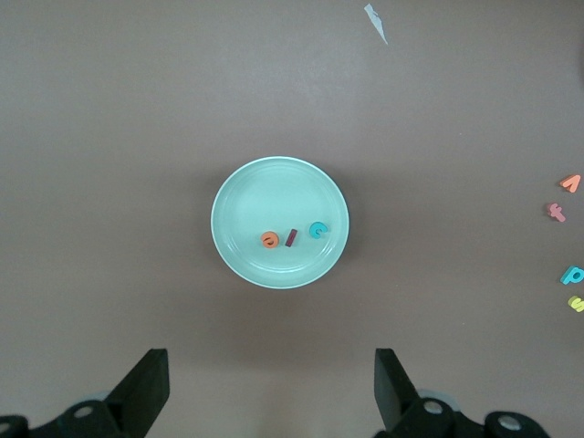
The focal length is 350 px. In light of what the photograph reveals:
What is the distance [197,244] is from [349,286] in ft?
0.806

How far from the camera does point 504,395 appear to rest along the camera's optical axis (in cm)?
61.8

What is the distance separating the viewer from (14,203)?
529 millimetres

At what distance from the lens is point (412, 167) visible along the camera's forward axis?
0.507m

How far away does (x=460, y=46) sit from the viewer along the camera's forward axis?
18.14 inches

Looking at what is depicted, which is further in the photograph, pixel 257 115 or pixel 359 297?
pixel 359 297

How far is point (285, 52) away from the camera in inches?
18.34

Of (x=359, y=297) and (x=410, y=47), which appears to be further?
(x=359, y=297)

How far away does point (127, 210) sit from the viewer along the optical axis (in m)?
0.531

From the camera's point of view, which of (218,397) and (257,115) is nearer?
(257,115)

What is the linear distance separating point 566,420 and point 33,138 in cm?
99.2

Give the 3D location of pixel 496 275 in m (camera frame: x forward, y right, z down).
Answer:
(0.552, 0.318, 0.082)

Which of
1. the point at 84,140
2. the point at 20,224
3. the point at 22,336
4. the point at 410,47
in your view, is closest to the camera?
the point at 410,47

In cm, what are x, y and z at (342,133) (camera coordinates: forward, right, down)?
(49.5, 6.7, -12.5)

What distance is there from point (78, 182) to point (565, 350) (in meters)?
0.825

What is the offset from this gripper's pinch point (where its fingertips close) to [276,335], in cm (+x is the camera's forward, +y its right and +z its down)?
(42.5, -2.1, 12.5)

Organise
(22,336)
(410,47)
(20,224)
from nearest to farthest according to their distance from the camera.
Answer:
(410,47) < (20,224) < (22,336)

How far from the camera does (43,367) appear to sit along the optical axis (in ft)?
2.013

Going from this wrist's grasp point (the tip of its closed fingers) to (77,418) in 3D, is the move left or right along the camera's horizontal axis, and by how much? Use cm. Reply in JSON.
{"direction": "left", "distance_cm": 5.2}

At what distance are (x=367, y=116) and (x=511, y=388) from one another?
534 millimetres

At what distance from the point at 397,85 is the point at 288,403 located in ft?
1.812

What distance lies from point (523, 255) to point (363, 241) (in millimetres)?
249

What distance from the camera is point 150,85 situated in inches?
18.88

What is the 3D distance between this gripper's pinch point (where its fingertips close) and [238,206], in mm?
377

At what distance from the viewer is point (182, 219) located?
53.4 centimetres

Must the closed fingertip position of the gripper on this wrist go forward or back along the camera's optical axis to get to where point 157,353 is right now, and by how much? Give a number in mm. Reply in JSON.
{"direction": "back", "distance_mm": 23}

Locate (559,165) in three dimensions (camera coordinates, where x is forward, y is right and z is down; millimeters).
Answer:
(502, 380, -82)
